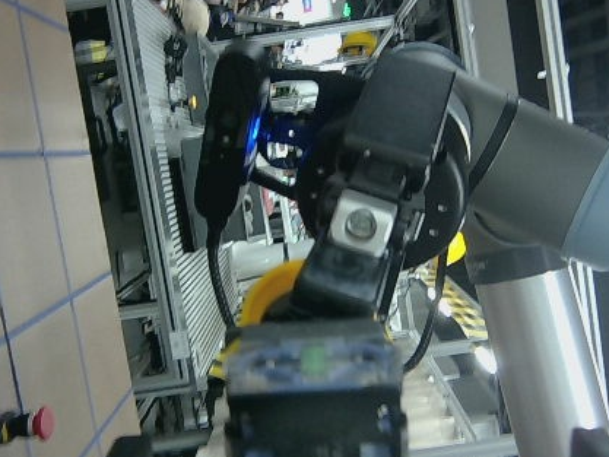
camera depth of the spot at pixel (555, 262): 50.2 cm
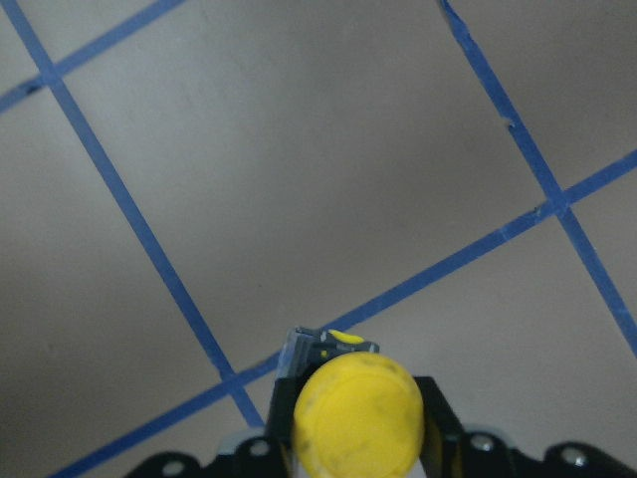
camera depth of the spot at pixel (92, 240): 31.0 cm
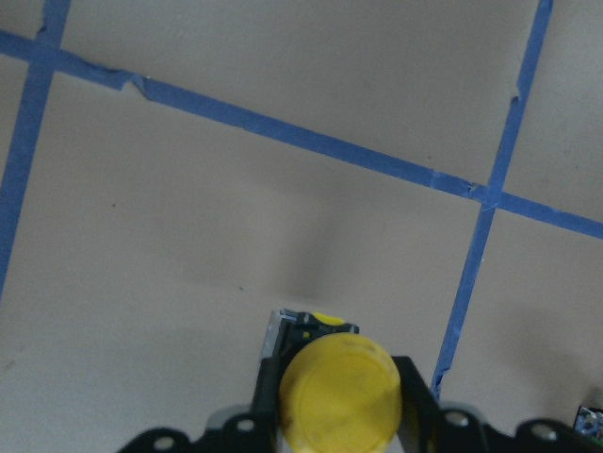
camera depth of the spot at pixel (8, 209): 19.8 cm
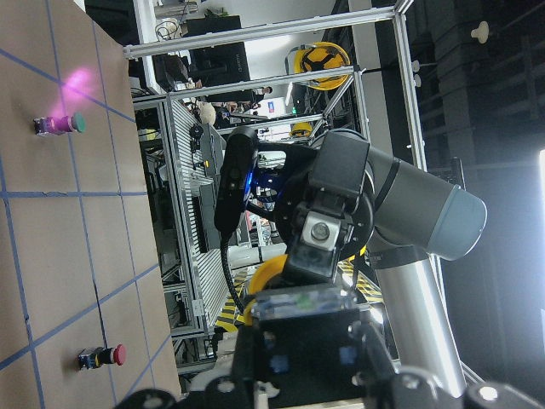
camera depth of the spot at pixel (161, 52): 129.6 cm
